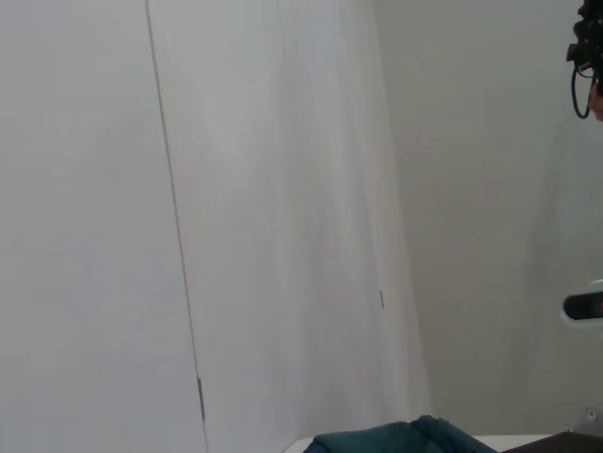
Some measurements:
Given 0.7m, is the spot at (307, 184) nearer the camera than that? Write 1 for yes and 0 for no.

0

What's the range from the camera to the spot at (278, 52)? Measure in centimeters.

90.1cm

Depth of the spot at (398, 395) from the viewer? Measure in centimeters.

125.5cm

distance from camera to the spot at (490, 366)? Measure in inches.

59.4in

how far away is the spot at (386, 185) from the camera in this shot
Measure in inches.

56.2in

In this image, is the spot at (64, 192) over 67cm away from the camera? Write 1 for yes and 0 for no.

0

